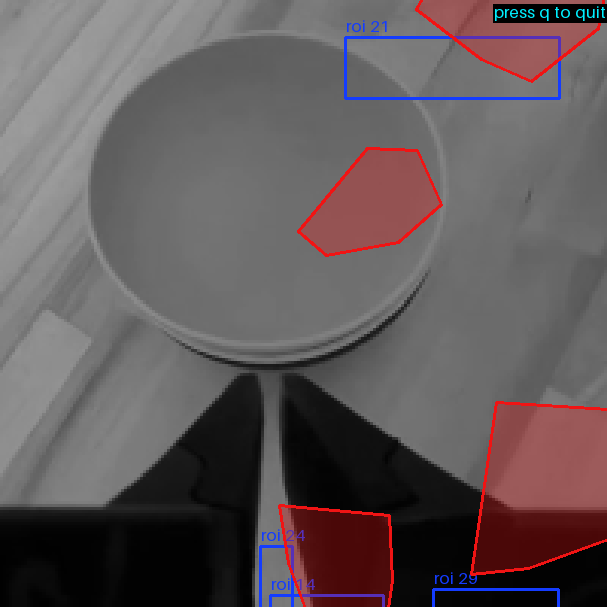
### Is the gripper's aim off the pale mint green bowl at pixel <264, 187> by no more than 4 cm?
Yes

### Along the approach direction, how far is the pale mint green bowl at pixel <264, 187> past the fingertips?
18.6 cm

